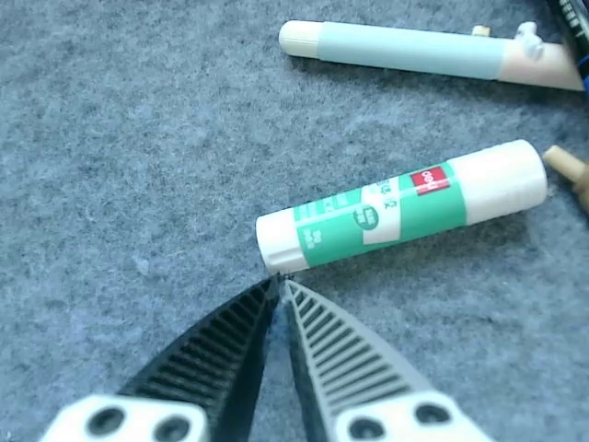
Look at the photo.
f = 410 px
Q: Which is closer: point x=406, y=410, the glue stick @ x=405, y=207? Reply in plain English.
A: Point x=406, y=410, I think.
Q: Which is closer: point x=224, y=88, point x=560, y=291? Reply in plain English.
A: Point x=560, y=291, I think.
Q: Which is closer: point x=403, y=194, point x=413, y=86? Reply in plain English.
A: Point x=403, y=194, I think.
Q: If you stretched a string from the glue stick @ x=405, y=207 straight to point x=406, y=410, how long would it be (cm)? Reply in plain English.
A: It's about 7.2 cm.
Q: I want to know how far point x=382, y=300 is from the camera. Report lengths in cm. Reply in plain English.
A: Somewhere near 15.0 cm.
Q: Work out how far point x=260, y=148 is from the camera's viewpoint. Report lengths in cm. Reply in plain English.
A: Roughly 16.6 cm from the viewpoint.
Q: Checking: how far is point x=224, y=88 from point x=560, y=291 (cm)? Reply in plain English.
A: Just about 14.5 cm.
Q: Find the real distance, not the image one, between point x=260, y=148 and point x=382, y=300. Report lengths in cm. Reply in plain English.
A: Best guess: 7.5 cm.
